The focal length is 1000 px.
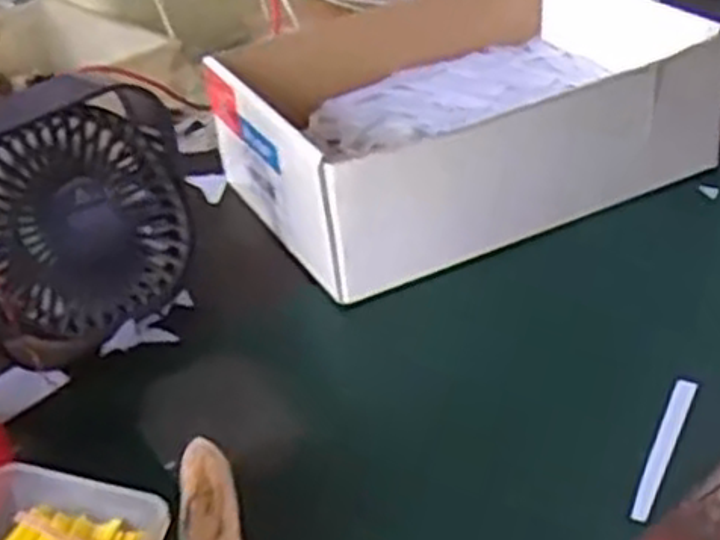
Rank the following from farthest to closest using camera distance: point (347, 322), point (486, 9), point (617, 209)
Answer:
point (486, 9) > point (617, 209) > point (347, 322)

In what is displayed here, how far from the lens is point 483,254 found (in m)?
0.517

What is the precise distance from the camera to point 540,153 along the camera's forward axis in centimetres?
50.2

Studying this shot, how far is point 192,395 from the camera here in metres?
0.454

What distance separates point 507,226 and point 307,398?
0.496ft

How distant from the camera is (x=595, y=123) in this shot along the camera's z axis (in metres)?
0.505

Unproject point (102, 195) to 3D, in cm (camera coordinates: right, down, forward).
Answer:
(-11.9, -3.4, 46.4)

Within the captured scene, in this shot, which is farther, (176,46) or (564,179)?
(176,46)

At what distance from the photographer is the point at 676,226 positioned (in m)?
0.533

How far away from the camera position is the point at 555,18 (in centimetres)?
65.7

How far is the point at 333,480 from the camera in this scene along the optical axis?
1.303 ft

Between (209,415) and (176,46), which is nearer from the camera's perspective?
(209,415)

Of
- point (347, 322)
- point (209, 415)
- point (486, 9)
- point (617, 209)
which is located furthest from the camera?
point (486, 9)

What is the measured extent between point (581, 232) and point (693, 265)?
0.059 metres

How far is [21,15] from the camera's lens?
0.755 meters

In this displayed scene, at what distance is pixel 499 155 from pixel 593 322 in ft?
0.304

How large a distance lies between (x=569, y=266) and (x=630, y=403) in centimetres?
9.6

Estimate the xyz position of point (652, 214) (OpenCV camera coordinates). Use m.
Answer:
(0.158, -0.030, 0.540)

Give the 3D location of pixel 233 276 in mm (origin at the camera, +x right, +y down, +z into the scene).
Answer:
(-68, 3, 541)

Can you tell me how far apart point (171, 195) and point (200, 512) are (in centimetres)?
18.9

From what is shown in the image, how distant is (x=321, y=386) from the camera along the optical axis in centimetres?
44.8

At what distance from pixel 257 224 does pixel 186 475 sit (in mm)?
227

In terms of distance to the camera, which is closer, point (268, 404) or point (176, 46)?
point (268, 404)
